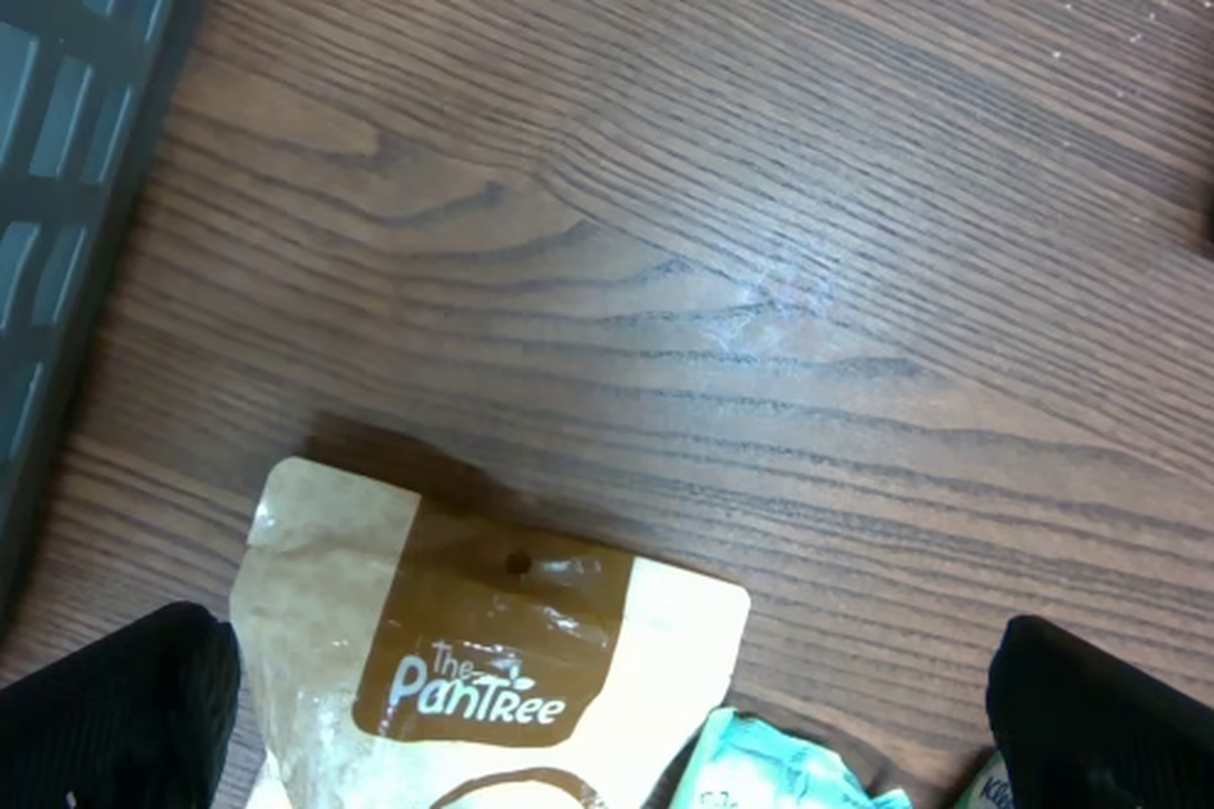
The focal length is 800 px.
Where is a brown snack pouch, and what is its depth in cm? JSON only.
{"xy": [489, 660], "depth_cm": 22.7}
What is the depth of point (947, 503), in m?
0.266
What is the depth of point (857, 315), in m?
0.257
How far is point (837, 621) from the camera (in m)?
0.268
